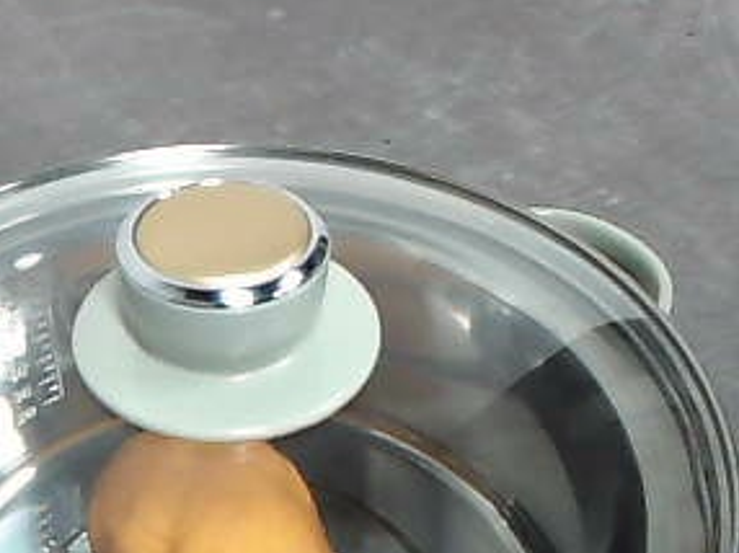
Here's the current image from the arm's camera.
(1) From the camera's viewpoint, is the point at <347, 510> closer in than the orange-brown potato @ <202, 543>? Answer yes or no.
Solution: no
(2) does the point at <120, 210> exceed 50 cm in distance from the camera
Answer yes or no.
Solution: no
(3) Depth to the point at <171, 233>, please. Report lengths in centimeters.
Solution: roughly 25 cm
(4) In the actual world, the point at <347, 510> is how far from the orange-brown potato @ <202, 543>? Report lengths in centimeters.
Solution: roughly 11 cm
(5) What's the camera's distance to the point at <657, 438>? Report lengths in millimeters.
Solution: roughly 302 mm
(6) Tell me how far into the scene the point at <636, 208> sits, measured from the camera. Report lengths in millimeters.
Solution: roughly 599 mm
